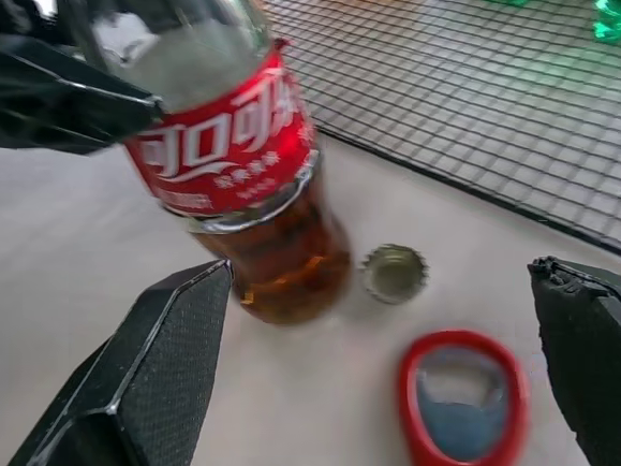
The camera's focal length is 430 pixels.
Question: Which is farther away in this picture, the red bottle opener seen at [462, 411] or the loose metal cap seen at [393, 272]? Tell me briefly.
Answer: The loose metal cap.

Question: Set the gripper width for the loose metal cap seen at [393, 272]: how wide is it? Tell me briefly.
Answer: That'd be about 2.7cm.

Question: Estimate the true distance between the loose metal cap seen at [393, 272] and the red bottle opener seen at [462, 411]. Tell me briefly.
Answer: 6.1cm or so.

